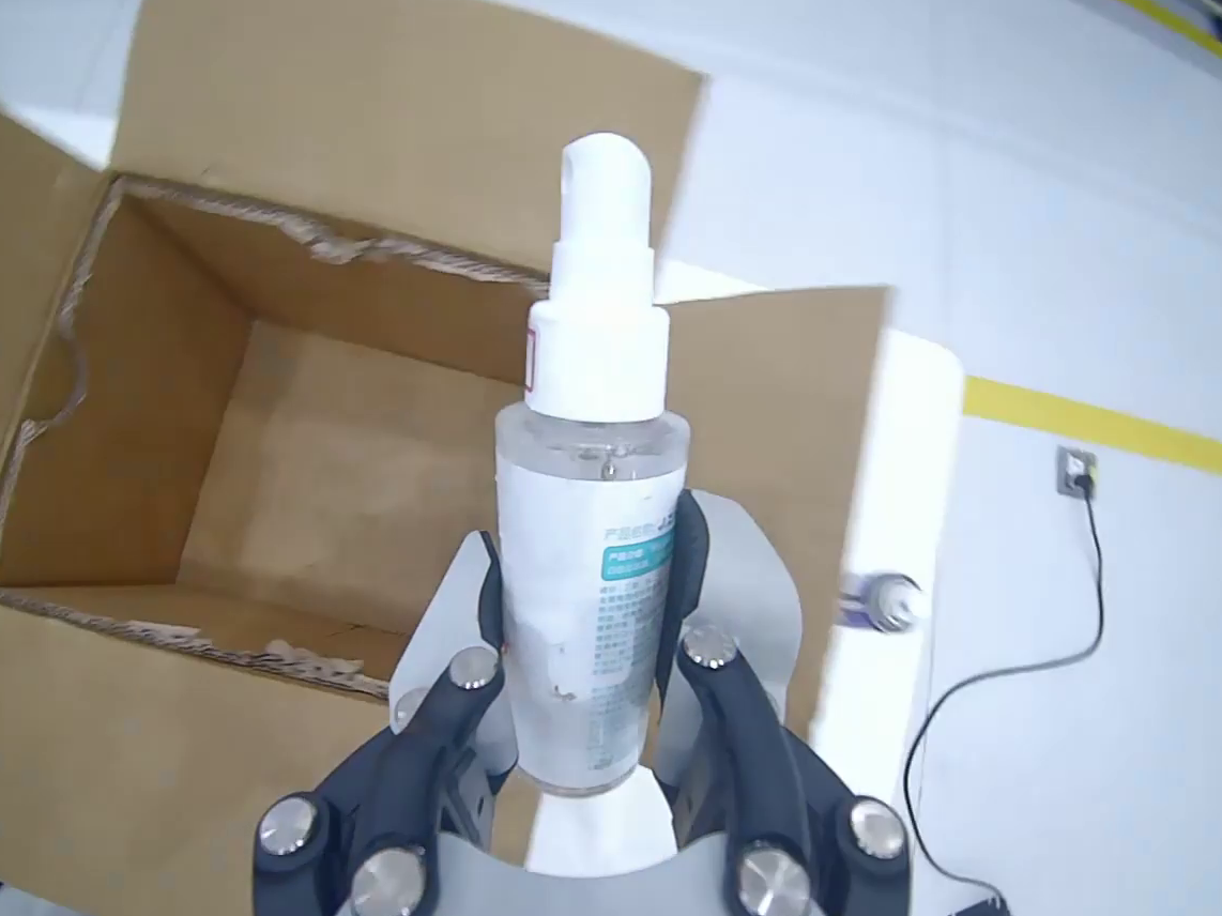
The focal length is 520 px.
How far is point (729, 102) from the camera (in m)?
1.158
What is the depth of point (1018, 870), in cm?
103.8
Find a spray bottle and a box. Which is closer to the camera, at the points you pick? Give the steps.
Spray bottle: at (590, 375), depth ~ 8.6 cm
Box: at (126, 375), depth ~ 30.8 cm
Comparison: 8.6 < 30.8
Closer to the camera: spray bottle
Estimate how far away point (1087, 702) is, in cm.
111.7
